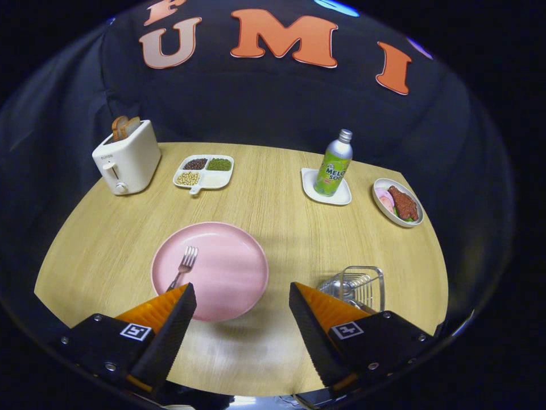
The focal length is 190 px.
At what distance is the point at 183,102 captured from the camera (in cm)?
55.5

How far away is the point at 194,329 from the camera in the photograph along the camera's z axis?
211mm

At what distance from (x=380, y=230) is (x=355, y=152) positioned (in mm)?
421

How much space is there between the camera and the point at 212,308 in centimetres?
24.0

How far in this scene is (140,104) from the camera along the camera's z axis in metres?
0.539

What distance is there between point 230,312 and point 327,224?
288mm

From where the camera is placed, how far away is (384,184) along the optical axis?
525 mm

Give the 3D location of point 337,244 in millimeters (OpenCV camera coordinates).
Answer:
(138, 93, 369)

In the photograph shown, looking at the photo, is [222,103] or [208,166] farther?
[222,103]

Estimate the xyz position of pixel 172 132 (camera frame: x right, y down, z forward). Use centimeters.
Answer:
(-42.3, -37.2, 66.8)

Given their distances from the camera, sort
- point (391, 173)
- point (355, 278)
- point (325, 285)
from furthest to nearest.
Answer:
point (391, 173) > point (355, 278) > point (325, 285)

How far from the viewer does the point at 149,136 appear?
1.339 ft

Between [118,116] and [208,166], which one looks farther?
[118,116]

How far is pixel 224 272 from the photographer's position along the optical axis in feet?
0.960

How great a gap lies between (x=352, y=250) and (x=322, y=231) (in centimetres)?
8.2

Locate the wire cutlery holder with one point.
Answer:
[358,285]

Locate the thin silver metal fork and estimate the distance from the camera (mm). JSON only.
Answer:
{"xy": [182, 267], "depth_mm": 280}

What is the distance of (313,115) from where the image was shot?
0.583m

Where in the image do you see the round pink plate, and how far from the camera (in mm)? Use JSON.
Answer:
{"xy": [239, 279], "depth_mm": 286}

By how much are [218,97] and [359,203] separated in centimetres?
60.8
